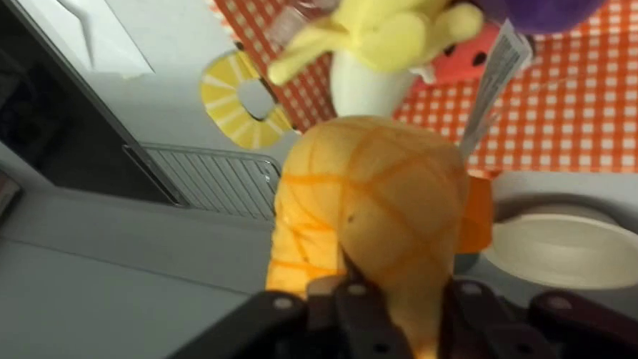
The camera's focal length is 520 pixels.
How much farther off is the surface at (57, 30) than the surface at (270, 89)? Around 176 millimeters, I think.
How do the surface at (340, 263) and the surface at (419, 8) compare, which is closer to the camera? The surface at (340, 263) is nearer the lens.
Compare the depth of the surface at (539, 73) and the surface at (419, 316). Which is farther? The surface at (539, 73), I'd say.
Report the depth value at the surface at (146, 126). Around 637 millimeters.
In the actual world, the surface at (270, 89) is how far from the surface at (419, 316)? I get 240 millimeters.
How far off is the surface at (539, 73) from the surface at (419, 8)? I'd say 127 millimeters.
